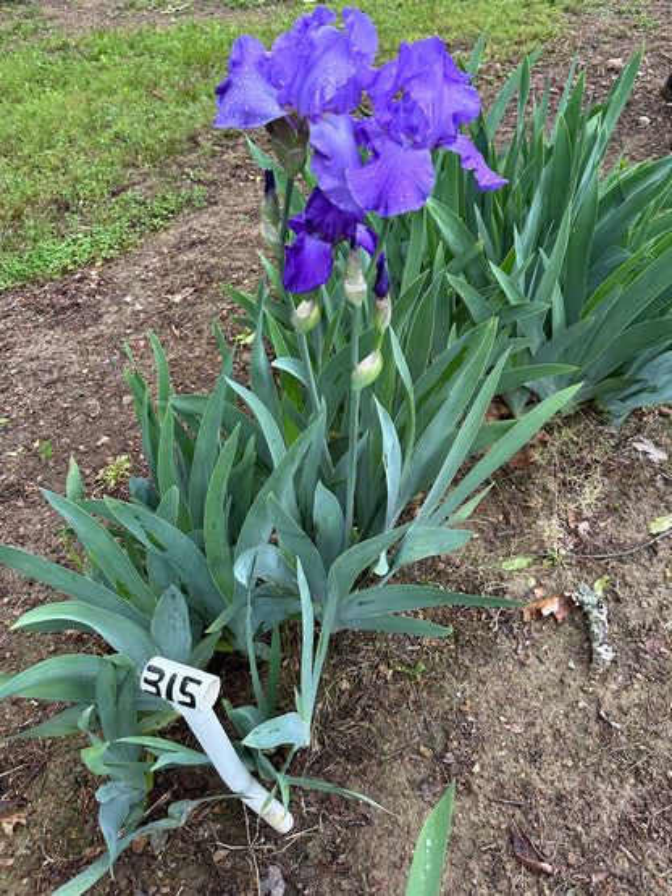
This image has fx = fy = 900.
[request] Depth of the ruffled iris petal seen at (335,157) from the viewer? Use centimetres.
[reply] 72.2 centimetres
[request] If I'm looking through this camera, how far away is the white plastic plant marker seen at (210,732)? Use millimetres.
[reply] 822 millimetres
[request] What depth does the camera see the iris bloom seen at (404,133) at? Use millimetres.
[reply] 734 millimetres
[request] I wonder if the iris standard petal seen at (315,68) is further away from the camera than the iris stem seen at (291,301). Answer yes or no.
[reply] No
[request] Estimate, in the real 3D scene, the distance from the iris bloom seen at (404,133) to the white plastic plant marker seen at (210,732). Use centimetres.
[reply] 55.0 centimetres
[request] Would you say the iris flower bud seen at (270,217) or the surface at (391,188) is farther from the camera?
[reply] The iris flower bud seen at (270,217)
